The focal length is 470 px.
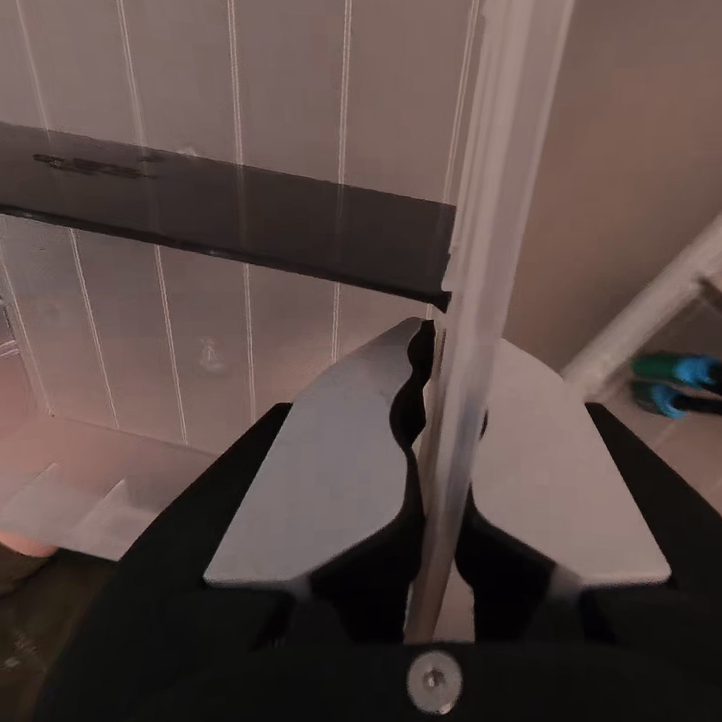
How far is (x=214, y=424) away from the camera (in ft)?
0.846

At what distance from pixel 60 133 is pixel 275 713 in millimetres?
206

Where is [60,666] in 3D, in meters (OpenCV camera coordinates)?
(-0.034, 0.036, 0.064)

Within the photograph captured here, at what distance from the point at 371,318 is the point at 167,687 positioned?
0.159 m

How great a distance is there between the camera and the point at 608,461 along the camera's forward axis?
7.6 centimetres

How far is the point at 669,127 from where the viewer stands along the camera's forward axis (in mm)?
209

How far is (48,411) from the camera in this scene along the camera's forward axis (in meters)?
0.280

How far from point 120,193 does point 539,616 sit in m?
0.137

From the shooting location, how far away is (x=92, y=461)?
10.42 inches

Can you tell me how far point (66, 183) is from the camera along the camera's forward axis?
136mm

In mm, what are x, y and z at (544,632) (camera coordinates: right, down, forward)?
(23, 33, 55)

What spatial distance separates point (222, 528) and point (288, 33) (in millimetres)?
149

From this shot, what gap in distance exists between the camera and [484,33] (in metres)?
0.138

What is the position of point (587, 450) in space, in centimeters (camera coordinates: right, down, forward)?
(4.1, 1.6, 7.9)

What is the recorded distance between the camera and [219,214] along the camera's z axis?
13.1 cm

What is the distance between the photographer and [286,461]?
0.086m
